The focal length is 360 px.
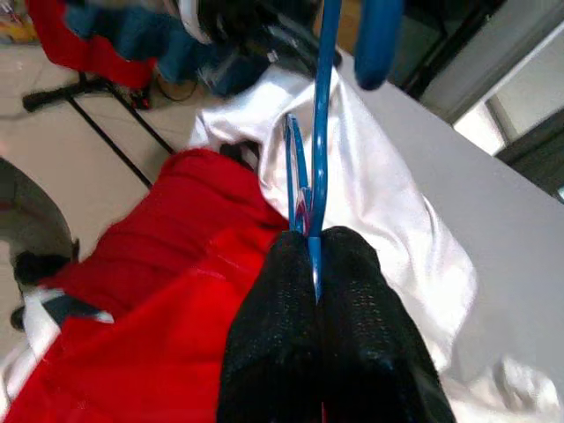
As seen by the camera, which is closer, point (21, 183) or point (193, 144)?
point (193, 144)

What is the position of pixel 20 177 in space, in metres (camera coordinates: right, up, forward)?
(-0.373, 0.045, 0.509)

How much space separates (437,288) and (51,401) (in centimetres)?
30.0

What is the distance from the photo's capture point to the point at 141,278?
10.36 inches

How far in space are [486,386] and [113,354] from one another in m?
0.300

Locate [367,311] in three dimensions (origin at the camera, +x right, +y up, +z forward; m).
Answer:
(0.015, -0.018, 0.063)

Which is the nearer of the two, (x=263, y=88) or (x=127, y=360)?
(x=127, y=360)

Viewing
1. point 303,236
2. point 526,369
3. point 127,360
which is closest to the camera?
point 303,236

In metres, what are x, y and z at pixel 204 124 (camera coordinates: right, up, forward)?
(-0.072, 0.078, 0.331)

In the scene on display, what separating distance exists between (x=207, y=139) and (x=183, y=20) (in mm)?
101

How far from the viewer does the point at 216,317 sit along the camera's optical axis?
208 mm

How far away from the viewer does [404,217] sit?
32.5 centimetres

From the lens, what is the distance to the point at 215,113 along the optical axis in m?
0.322

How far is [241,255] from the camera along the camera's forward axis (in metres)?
0.236

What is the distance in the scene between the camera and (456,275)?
0.328m

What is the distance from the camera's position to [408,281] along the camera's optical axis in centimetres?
31.1

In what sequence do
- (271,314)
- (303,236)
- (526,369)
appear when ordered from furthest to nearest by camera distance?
1. (526,369)
2. (303,236)
3. (271,314)

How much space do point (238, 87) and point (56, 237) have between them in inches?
18.83

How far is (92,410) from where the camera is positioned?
18.1cm

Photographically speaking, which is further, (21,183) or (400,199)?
(21,183)

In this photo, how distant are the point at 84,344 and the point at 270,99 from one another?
0.740 ft

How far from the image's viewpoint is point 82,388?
18.1 centimetres

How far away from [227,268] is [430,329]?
0.620 feet
